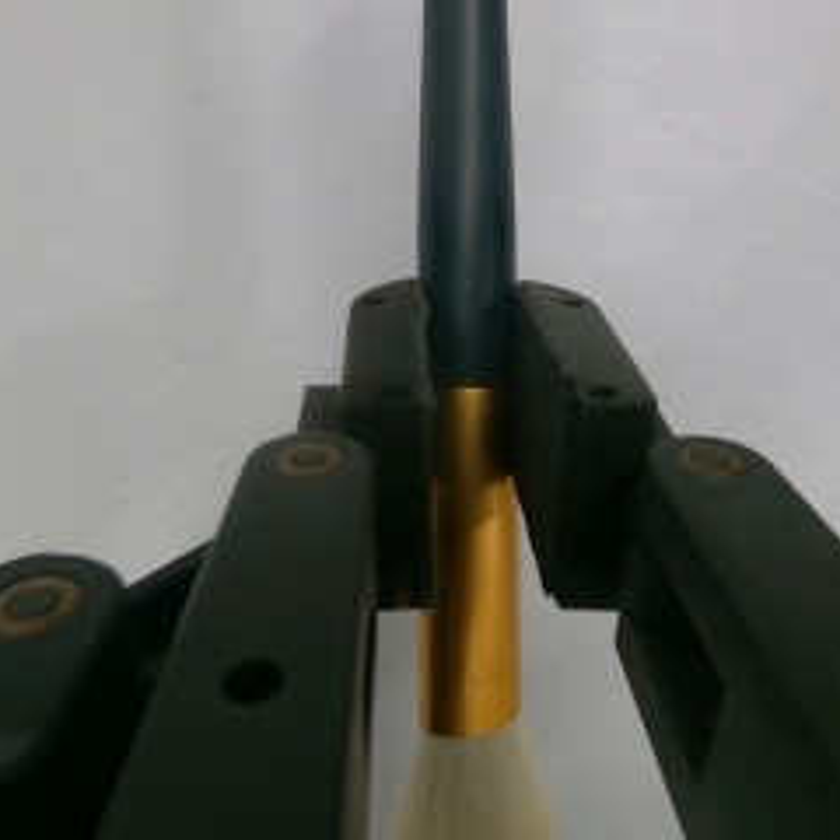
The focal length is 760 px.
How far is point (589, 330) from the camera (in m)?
0.10
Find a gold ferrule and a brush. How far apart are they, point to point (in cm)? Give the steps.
Gold ferrule: pixel (467, 628), depth ≈ 10.4 cm
Brush: pixel (463, 264), depth ≈ 10.5 cm
Offset across the image ≈ 5.0 cm
Depth offset = 10.5 - 10.4 = 0.1 cm
Straight-line distance = sqrt(offset across the image^2 + depth offset^2) = sqrt(5.0^2 + 0.1^2) = 5.0 cm
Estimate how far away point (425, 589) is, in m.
0.09
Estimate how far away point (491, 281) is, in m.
0.11
